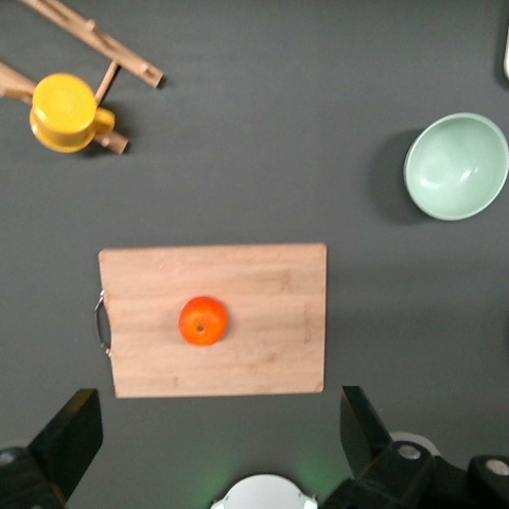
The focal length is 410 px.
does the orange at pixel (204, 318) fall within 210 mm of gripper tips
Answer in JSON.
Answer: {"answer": false}
